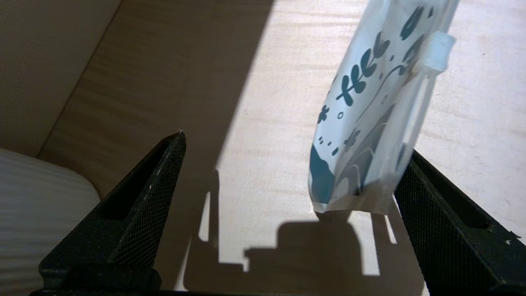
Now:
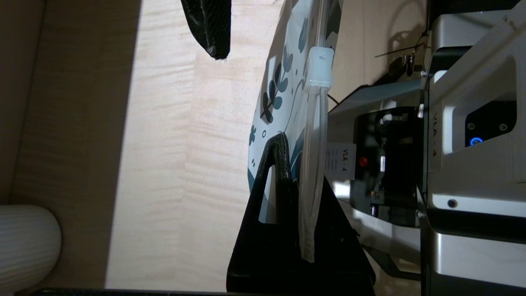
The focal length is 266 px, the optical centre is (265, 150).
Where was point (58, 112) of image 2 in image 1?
[145, 50]
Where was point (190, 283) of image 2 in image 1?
out of view
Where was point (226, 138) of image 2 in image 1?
[424, 132]
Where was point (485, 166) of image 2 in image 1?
out of view
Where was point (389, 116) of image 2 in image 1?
hidden
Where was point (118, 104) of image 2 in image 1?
[241, 52]
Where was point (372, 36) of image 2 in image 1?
hidden
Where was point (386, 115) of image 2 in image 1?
hidden
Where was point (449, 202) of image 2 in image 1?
out of view
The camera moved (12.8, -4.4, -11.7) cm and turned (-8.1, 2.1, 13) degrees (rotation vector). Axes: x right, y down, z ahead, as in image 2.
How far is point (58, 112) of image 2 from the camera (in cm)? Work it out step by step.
Match in image 1: (145, 50)
Lens distortion: small
Corrected for the turn = (145, 50) rotated by (8.1, -2.1, -13) degrees = (100, 36)
Disparity in y = 36 - 112 = -76 px
Pixels from centre = 36 - 150 = -114 px
Depth = (focal length * move down - pixels from centre * move ahead) / disparity = (266 * (-4.4) - (-114) * (-11.7)) / (-76) = (-1170.4 - 1333.8) / (-76) = -2504.2 / (-76) = 32.9 cm
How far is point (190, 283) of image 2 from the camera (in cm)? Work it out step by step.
Match in image 1: out of view, so can't triangulate
Estimated depth: about 26.7 cm
